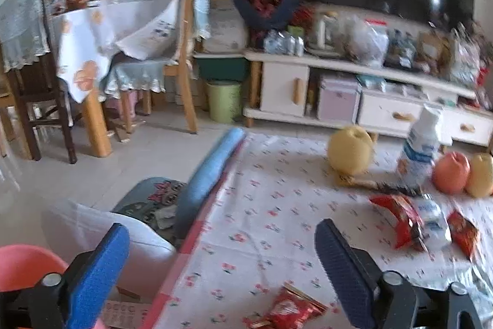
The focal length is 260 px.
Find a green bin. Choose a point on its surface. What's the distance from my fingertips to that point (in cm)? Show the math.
Where the fingertips would meet: pixel (220, 222), depth ≈ 13.1 cm
Green bin: pixel (224, 94), depth ≈ 150.5 cm
Ahead = object depth − fingertip depth = 150.5 − 13.1 = 137.4 cm
Right of the fingertips ≈ 1.7 cm
Down from the fingertips ≈ -38.5 cm
Distance = √(ahead² + right² + down²) = √(137.4² + 1.7² + (-38.5)²) = 142.7 cm
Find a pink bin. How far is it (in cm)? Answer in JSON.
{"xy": [340, 94], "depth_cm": 123.6}
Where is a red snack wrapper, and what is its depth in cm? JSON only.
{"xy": [293, 308], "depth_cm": 19.0}
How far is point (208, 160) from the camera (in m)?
0.410
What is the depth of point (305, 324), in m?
0.199
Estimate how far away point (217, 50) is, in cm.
145.7
